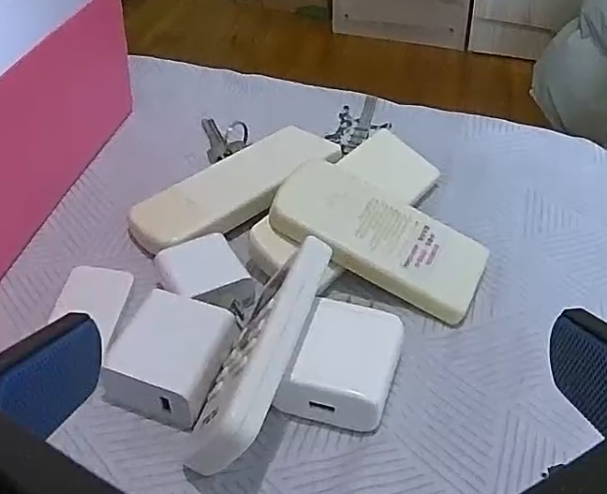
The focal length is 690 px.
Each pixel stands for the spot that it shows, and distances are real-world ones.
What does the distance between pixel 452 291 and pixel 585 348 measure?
0.257 metres

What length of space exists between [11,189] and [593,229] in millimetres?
365

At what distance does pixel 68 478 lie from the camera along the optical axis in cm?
6.6

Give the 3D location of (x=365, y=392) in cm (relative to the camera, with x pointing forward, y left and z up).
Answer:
(30.3, -2.7, -6.4)

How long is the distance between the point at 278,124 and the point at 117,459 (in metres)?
0.295

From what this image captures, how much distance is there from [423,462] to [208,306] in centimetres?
12.7

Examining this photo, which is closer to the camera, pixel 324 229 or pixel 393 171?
pixel 324 229

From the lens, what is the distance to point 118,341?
0.322 m

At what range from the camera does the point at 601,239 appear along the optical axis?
0.427 meters

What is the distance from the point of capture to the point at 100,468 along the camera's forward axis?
0.980 feet

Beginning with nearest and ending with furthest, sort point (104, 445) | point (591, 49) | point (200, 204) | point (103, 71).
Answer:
point (104, 445)
point (200, 204)
point (103, 71)
point (591, 49)

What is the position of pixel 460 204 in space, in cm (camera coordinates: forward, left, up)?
(45.2, -10.3, 2.7)

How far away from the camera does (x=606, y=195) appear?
1.520ft

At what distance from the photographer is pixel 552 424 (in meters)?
0.320

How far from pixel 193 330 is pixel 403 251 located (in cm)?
12.3

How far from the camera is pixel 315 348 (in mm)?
317

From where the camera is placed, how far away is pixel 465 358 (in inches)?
13.93

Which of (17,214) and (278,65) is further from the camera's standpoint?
(278,65)

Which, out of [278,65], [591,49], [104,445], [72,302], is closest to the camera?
[104,445]

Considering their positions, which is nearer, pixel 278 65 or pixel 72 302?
pixel 72 302

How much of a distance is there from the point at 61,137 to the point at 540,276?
1.017ft

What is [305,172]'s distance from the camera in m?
0.398

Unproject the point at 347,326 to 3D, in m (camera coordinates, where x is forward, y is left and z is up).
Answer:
(0.329, -0.021, -0.038)
